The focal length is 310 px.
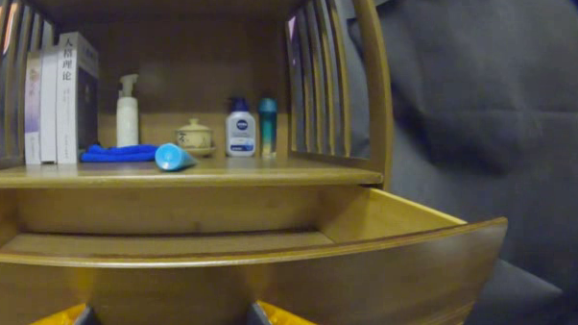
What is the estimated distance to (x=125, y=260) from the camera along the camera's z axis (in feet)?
0.37

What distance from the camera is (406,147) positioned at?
932 mm

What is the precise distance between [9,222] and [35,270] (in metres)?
0.35

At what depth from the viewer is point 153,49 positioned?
1.950 ft

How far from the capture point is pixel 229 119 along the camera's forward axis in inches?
24.79

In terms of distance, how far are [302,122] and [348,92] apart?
0.21m

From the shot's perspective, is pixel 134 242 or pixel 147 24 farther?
pixel 147 24

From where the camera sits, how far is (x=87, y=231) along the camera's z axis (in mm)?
376

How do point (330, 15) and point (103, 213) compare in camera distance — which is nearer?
point (103, 213)

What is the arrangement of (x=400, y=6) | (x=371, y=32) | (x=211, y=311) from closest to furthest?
(x=211, y=311) → (x=371, y=32) → (x=400, y=6)

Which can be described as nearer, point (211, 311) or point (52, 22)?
point (211, 311)

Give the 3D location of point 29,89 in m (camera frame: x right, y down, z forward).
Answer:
(-0.428, -0.163, 0.380)

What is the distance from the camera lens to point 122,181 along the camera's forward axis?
28.1 centimetres

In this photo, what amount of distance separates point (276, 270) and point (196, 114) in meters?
0.56

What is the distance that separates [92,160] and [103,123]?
0.579 feet

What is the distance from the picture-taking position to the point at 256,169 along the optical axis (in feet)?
1.26

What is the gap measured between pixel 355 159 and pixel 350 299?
1.005ft

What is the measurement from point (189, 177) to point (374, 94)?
26.1 cm

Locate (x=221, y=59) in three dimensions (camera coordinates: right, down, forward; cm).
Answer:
(-13.5, -26.6, 64.7)

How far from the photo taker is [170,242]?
0.40 metres

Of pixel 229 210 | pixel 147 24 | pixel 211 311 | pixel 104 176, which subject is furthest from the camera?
pixel 147 24

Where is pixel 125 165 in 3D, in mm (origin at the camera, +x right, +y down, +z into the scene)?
(-231, 3, 397)

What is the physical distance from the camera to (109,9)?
48.9 centimetres
